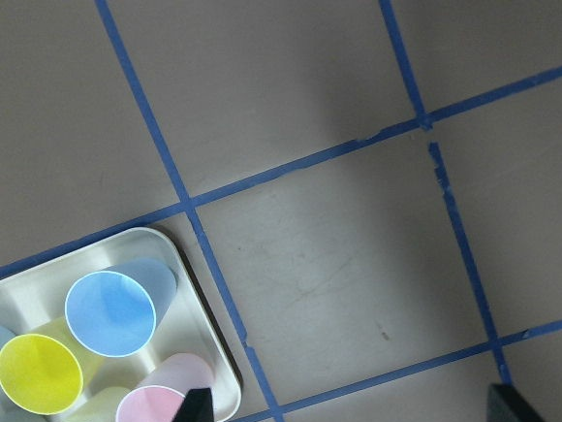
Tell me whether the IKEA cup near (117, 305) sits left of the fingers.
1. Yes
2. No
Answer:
1. Yes
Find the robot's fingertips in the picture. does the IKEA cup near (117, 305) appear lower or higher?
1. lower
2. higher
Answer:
2. higher
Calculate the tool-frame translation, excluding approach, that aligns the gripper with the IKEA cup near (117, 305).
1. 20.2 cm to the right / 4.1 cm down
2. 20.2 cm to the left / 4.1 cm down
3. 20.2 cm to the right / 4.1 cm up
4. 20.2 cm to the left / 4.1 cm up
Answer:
2. 20.2 cm to the left / 4.1 cm down
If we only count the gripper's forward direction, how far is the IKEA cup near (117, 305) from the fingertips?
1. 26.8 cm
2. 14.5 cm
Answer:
1. 26.8 cm
